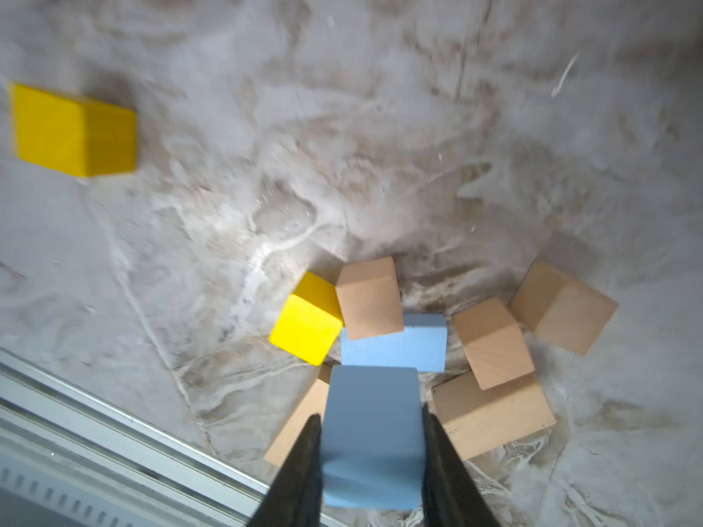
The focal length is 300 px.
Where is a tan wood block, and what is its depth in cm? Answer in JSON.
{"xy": [498, 354], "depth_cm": 15.0}
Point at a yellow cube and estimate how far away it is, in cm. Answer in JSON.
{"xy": [76, 134], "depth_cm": 12.5}
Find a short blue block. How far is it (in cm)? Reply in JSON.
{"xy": [371, 434], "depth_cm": 8.2}
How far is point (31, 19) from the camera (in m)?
0.138
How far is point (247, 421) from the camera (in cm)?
20.9
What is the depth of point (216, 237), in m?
0.168
